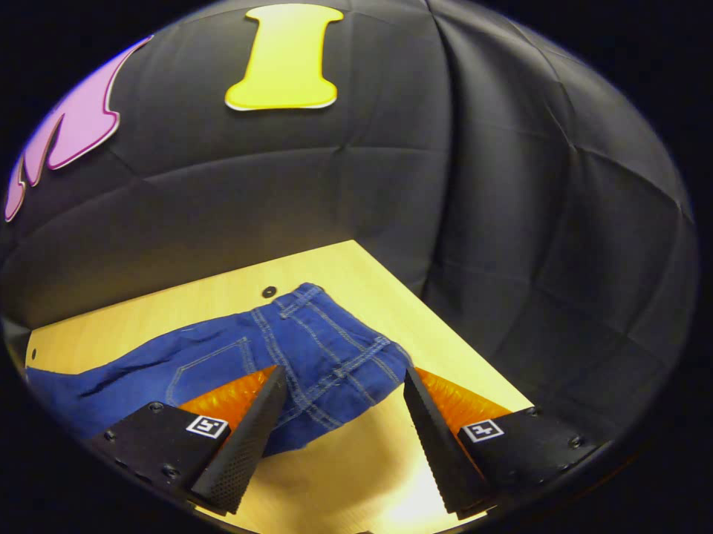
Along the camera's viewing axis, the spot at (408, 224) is 20.0 inches out.
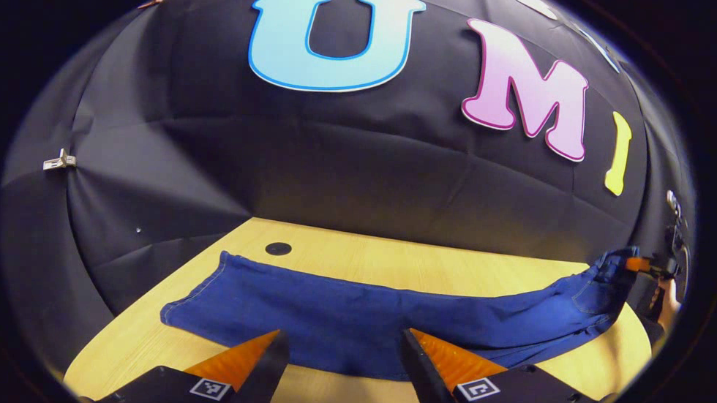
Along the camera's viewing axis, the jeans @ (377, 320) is 11.6 inches out.
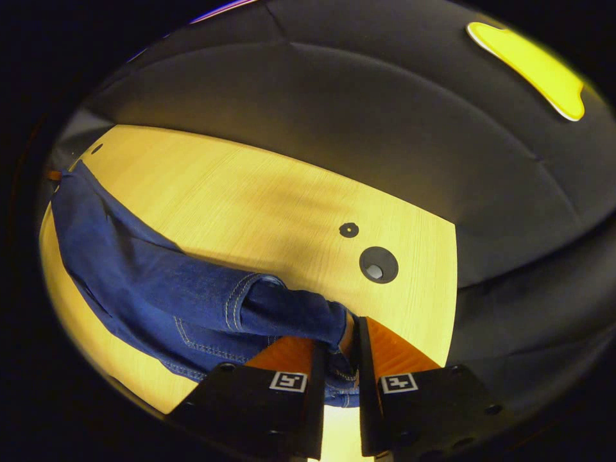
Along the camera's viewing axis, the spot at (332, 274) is 10.4 inches out.
